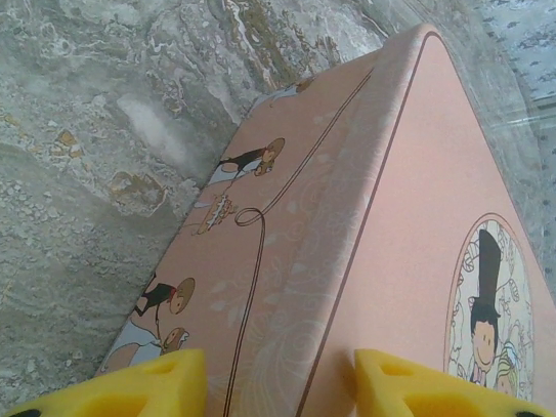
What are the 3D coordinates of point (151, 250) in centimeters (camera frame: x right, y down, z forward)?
(-4.8, 1.6, 15.1)

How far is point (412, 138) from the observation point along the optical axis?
12.3cm

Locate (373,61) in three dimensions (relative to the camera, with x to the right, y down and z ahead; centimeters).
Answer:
(3.3, -5.1, 14.1)

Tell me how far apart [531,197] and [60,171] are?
645mm

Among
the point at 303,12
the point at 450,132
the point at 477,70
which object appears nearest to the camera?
the point at 450,132

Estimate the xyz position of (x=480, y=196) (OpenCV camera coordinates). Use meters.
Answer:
(0.083, -0.005, 0.166)

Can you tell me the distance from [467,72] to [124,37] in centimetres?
38.4

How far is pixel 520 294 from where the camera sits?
20.1cm

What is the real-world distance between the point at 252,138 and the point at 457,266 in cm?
9.3

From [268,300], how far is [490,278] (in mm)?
117

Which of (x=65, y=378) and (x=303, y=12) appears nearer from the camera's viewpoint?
(x=65, y=378)

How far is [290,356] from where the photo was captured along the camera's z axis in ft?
0.27

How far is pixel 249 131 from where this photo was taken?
6.96 inches

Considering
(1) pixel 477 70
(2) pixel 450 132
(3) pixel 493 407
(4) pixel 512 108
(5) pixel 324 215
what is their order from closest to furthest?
(3) pixel 493 407
(5) pixel 324 215
(2) pixel 450 132
(1) pixel 477 70
(4) pixel 512 108

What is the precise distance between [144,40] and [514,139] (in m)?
0.54

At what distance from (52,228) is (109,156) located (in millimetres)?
32

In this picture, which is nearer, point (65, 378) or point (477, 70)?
point (65, 378)

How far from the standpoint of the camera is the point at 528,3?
0.48 metres

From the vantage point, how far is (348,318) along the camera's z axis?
9.2cm

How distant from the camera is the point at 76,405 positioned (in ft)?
0.21

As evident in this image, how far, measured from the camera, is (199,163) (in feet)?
0.56

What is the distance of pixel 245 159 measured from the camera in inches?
6.33

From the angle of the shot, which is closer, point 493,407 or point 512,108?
point 493,407
